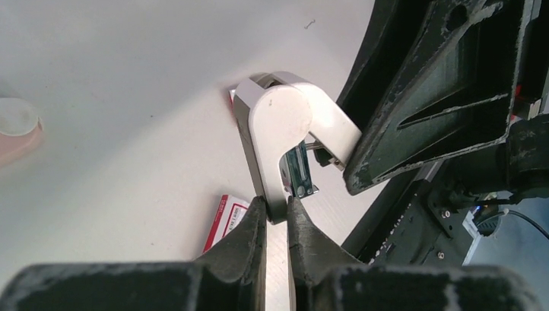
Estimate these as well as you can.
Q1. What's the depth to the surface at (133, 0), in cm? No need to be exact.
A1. That's 30 centimeters.

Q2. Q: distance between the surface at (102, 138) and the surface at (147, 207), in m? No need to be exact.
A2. The distance is about 0.06 meters.

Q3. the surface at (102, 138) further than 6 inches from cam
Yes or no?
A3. yes

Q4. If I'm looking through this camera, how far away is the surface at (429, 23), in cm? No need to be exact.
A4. 13 centimeters from the camera.

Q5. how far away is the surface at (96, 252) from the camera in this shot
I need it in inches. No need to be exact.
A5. Close to 10 inches.

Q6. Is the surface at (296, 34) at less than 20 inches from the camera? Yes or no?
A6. yes

